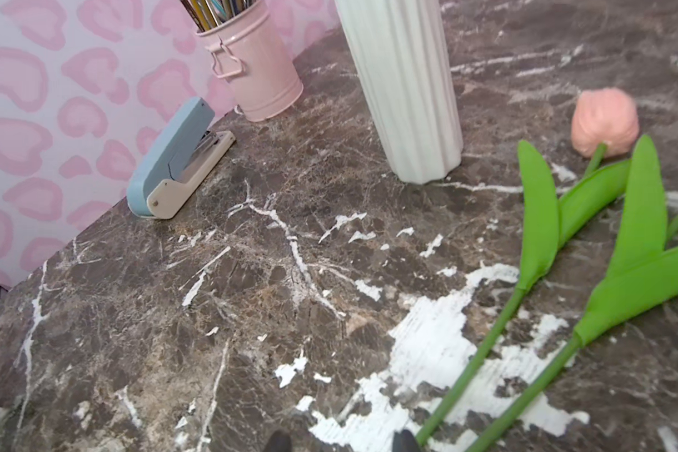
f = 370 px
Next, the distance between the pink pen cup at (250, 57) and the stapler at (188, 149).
12.8 cm
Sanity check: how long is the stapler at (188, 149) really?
14.6 cm
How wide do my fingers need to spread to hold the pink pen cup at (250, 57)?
8.9 cm
